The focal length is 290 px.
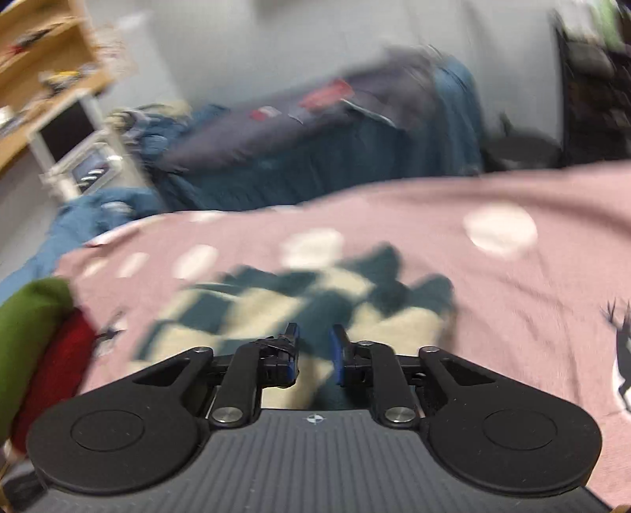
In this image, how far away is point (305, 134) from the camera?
752mm

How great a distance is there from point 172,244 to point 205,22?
187.2 centimetres

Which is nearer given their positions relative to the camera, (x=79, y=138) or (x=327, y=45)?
(x=79, y=138)

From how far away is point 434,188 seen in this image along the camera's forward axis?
296mm

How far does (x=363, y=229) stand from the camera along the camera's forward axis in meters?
0.308

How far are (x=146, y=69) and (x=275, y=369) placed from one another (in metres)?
2.793

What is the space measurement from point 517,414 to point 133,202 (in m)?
0.935

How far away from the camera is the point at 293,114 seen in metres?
0.778

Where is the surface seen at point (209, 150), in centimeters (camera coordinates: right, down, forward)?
(-45.4, -45.6, 111.5)

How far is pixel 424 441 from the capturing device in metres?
0.049

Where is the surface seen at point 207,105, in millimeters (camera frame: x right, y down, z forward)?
(-863, -1209, 1969)

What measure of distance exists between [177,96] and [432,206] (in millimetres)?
2632

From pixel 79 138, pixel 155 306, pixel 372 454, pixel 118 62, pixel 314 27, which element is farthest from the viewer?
pixel 118 62

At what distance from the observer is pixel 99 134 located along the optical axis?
1.005 metres

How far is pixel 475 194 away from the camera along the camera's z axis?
26.0 centimetres

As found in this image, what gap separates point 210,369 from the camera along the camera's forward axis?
0.082 m

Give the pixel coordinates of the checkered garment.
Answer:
[300, 300]

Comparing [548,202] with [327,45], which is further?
[327,45]
